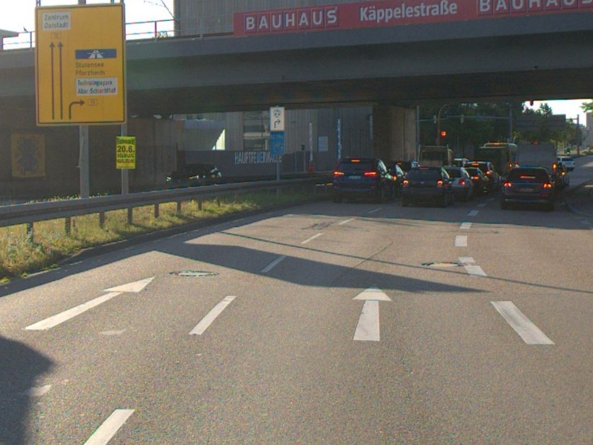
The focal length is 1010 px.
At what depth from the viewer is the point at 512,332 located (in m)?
9.91

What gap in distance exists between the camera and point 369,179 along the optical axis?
3937 centimetres

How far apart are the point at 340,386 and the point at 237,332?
2.48 m

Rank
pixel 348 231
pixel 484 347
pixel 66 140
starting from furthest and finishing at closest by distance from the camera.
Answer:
pixel 66 140
pixel 348 231
pixel 484 347

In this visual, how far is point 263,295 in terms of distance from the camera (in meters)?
12.4

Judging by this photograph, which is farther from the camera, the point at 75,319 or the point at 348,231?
the point at 348,231

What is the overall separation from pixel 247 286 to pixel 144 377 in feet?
19.4

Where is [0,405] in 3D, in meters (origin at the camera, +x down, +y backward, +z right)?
(1.12, -6.58, -1.91)

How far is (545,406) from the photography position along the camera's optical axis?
6872mm

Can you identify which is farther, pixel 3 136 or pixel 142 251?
pixel 3 136

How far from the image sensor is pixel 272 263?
16694 mm

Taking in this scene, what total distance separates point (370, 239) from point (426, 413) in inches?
627

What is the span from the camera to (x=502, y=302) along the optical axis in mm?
12119

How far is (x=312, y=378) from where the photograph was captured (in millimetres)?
7651

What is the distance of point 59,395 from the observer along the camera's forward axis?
6850 mm

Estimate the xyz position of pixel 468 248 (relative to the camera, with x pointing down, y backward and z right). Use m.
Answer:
(0.48, -19.90, 3.38)

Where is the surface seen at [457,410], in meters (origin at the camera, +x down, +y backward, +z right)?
(1.18, -6.74, 1.06)

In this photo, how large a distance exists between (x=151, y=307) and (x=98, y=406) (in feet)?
15.2

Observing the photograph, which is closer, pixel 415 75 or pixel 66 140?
pixel 415 75

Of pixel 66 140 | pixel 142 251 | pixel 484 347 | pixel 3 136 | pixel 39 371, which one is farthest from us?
pixel 66 140

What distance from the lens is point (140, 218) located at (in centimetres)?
2474

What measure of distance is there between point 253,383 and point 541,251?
1305 centimetres

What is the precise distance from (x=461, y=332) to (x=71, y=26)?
18987mm
